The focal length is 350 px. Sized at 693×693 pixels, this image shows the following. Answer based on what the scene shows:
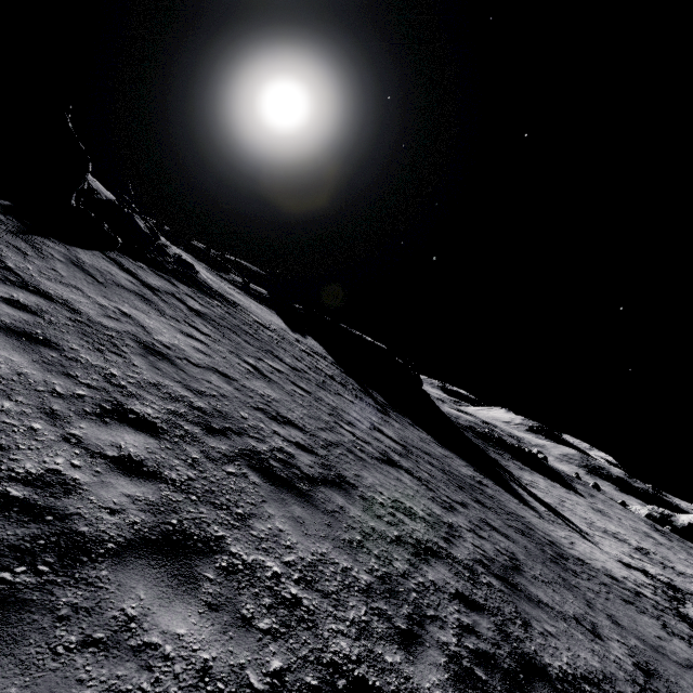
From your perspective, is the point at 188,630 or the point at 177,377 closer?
the point at 188,630

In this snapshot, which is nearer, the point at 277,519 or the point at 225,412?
the point at 277,519

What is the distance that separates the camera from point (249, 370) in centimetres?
1078

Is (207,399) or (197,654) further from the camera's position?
(207,399)

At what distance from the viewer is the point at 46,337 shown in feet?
18.2

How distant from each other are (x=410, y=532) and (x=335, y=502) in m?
2.02

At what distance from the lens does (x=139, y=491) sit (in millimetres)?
3871

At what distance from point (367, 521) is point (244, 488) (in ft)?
8.67

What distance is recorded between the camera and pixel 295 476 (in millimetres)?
6352

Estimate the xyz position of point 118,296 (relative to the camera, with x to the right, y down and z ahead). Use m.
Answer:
(-6.27, -1.39, 9.54)

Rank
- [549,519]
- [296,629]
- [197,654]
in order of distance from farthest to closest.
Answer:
[549,519]
[296,629]
[197,654]

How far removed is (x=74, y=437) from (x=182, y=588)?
7.16 feet

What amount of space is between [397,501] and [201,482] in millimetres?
5223

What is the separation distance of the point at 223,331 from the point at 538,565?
13.2m

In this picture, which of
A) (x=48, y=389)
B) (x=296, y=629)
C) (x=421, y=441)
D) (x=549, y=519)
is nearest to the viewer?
(x=296, y=629)

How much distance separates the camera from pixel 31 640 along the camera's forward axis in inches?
88.0

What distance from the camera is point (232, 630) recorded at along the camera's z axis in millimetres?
3078

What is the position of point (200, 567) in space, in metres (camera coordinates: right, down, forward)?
(-1.45, 2.21, 3.46)

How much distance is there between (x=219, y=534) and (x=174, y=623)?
1162 mm

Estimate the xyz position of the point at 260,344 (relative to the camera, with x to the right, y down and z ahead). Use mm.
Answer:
(-3835, -72, 15438)

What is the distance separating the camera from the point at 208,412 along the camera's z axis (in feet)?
21.7

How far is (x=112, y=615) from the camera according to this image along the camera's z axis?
2627 millimetres

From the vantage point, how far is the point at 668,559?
102 ft
